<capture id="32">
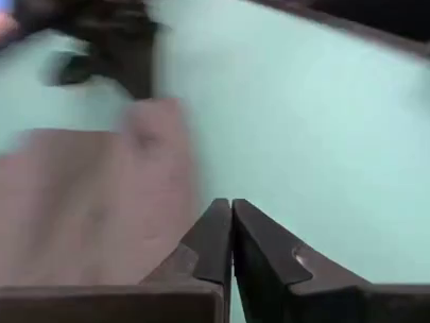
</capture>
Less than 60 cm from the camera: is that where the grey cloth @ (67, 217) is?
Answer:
Yes
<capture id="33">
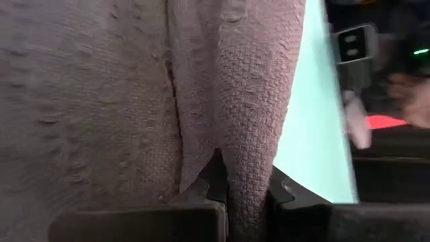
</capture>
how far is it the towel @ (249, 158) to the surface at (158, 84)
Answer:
~7.0 cm
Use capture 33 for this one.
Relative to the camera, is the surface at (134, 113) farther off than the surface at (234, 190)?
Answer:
Yes
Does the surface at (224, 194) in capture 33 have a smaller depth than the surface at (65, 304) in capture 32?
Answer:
No
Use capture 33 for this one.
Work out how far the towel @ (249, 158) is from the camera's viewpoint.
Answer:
~7.8 cm
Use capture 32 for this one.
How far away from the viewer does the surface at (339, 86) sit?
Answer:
~32.6 cm
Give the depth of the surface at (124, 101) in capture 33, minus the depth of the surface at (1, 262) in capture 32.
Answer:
-14.2 cm
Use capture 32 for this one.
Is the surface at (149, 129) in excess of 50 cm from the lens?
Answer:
No
